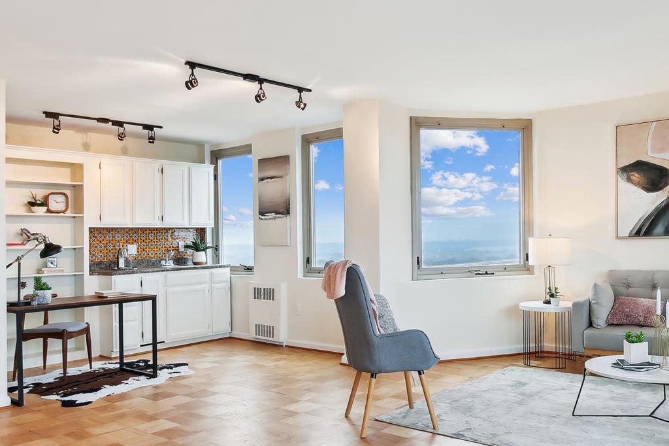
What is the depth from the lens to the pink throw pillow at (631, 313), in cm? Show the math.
Edge pixels: (610, 310), (655, 313)
Physical size across the view ~ 38.1 cm
Size in pixels = sqrt((655 - 610)**2 + (313 - 310)**2) = 45 px
Focal length ~ 630 px
Distance = focal length * physical size / size in pixels = 630 * 38.1 / 45 = 533.4 cm
